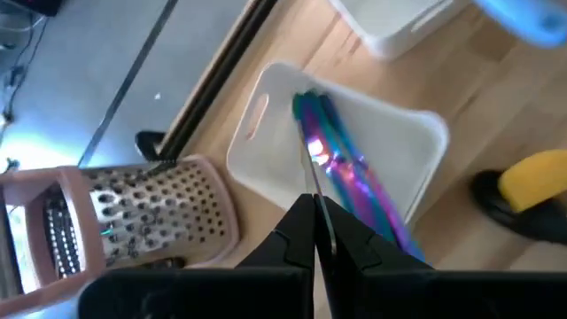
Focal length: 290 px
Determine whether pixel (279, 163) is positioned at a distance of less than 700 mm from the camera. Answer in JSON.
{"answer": true}
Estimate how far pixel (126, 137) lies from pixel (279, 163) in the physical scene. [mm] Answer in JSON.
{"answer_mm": 1719}
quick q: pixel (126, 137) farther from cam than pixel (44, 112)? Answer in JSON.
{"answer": false}
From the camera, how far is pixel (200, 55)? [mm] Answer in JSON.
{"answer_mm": 1536}
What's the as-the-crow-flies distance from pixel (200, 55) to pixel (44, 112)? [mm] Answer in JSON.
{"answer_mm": 1530}
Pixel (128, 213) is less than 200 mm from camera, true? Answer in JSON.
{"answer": false}
